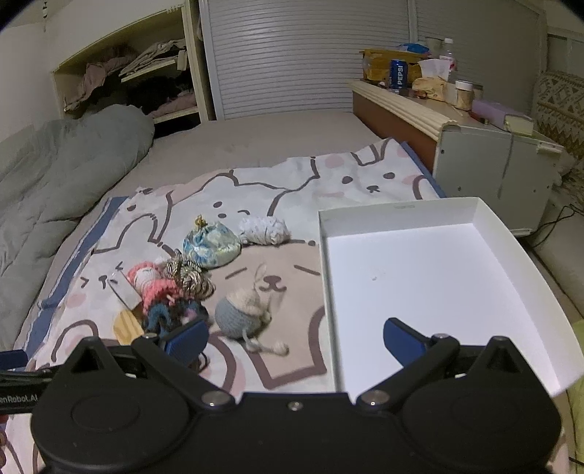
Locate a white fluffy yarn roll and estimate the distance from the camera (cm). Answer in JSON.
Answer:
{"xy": [265, 230], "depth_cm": 39.7}

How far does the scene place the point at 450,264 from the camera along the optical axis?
332 millimetres

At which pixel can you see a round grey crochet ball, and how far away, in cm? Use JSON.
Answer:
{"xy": [243, 315], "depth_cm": 28.0}

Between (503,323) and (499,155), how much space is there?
0.369 metres

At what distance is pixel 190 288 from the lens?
339 millimetres

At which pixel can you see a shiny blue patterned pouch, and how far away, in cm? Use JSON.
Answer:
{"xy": [212, 244], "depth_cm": 39.7}

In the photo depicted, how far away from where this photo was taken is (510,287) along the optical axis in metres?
0.283

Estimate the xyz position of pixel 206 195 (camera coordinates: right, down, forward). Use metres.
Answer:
(-0.202, -0.124, 0.569)

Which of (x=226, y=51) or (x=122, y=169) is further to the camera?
(x=226, y=51)

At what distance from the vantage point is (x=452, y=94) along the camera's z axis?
56.4cm

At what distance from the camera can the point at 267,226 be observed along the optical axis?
399mm

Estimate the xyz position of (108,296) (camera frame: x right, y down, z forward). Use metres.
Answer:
(-0.317, 0.074, 0.369)

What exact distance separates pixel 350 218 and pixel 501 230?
231 millimetres

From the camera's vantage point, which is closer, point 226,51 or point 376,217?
point 376,217

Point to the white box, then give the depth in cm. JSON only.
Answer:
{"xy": [431, 284], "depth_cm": 31.4}

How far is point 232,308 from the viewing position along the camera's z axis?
280mm

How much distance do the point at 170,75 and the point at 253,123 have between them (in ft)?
2.314

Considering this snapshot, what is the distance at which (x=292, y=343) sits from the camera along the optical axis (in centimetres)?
28.5

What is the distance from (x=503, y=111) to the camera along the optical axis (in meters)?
0.382

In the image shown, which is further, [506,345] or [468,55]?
[468,55]

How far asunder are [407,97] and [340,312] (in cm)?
64.1
